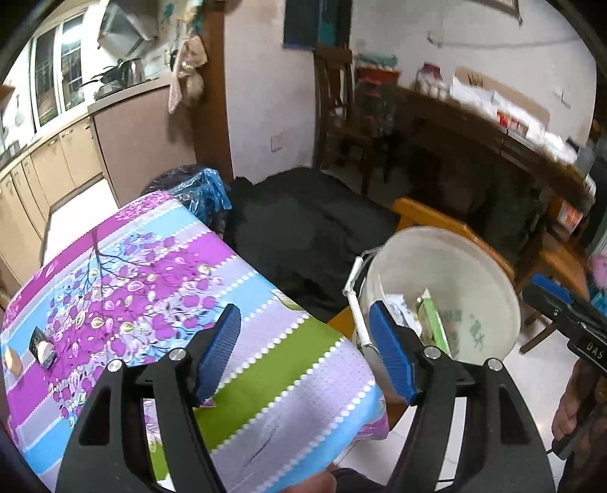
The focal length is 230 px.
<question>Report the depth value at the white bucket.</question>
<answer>30.0 centimetres</answer>
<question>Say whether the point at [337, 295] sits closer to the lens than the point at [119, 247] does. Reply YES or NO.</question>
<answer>NO</answer>
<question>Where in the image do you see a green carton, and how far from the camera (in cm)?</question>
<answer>[433, 322], 37.0 centimetres</answer>
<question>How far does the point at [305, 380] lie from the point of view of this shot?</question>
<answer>20.6 centimetres</answer>
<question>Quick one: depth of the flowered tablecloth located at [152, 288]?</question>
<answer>26.3 centimetres</answer>
